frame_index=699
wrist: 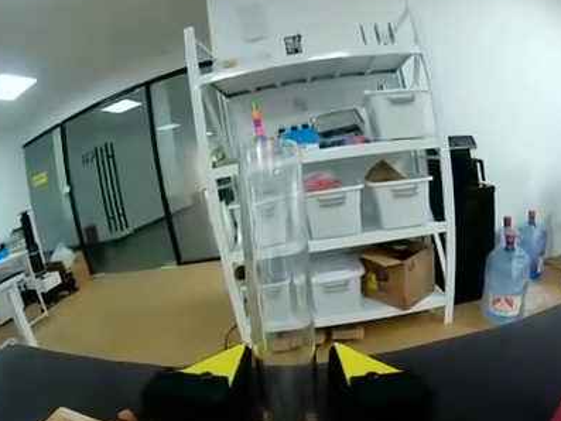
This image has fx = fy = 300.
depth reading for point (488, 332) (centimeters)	25
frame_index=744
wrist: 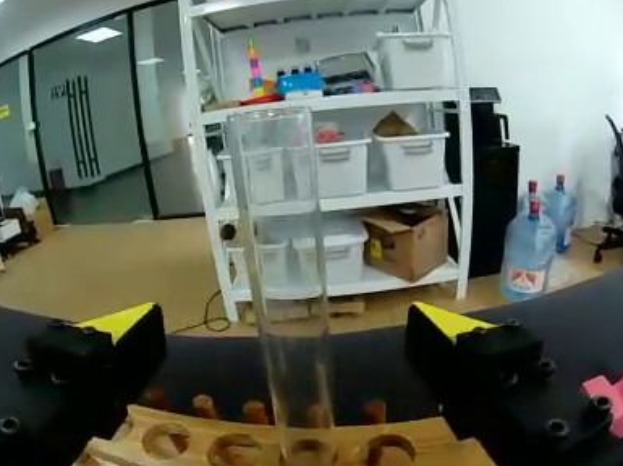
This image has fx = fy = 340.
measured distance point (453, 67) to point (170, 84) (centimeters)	266
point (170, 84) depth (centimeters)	287
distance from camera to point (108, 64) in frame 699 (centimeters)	287
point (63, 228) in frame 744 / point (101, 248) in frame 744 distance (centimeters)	112
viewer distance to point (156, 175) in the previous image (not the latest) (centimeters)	332
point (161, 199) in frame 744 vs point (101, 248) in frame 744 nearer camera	point (101, 248) in frame 744
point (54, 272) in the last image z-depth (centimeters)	222
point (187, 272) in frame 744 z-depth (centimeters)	221
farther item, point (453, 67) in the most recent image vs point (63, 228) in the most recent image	point (63, 228) in the most recent image
